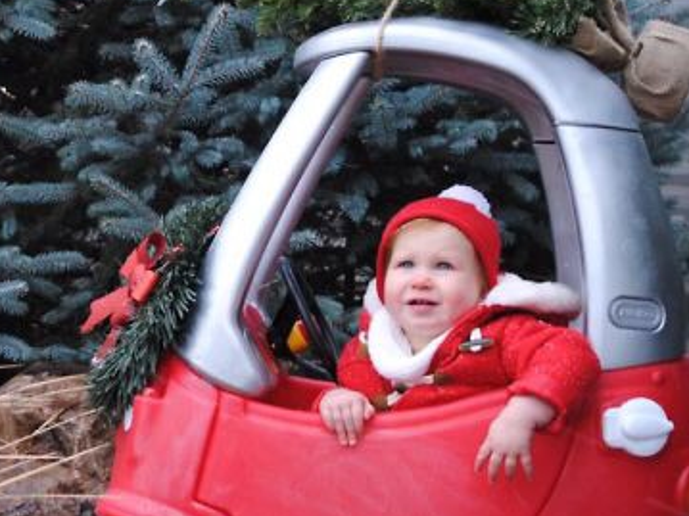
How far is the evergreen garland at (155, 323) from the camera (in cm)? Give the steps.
Endpoints: (226, 200), (88, 390)
True size ≈ 37.9 cm
Size in the image = √((226 − 88)² + (390 − 200)²) = 235 px
Focal length ≈ 1340 px
Depth = focal length × true size ÷ size in the image = 1340 × 37.9 ÷ 235 = 216.1 cm
